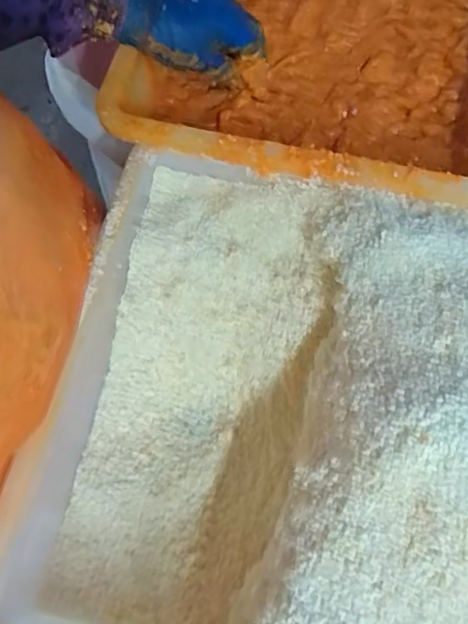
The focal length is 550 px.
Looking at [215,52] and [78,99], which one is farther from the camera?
[78,99]

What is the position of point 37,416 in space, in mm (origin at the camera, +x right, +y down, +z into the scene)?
(-138, 71, 400)

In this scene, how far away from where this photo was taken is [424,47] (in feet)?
1.898

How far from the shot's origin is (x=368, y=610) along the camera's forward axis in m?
0.375

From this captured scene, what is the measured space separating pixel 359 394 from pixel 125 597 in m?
0.253

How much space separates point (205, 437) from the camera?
1.762 feet

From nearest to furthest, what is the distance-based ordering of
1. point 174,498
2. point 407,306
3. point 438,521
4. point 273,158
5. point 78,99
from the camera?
point 438,521 < point 407,306 < point 273,158 < point 174,498 < point 78,99

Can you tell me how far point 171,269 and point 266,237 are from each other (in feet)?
0.306

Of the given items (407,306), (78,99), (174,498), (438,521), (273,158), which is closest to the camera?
(438,521)

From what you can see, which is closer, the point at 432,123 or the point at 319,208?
the point at 319,208

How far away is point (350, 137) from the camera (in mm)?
564

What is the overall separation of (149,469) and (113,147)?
441 mm

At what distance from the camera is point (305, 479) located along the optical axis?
417 millimetres

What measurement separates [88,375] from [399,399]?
0.259m

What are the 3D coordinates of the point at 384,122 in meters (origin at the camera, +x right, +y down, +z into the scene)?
(0.160, -0.200, 0.560)

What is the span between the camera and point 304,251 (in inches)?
19.73

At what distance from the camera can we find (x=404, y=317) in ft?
1.365

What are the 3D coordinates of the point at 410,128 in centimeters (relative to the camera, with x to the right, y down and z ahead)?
(18.6, -19.4, 56.1)

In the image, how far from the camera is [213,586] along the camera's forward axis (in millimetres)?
473

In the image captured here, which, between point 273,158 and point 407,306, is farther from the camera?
point 273,158

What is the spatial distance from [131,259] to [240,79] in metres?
0.212

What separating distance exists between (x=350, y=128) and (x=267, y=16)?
182mm

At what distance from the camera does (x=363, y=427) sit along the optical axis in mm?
398
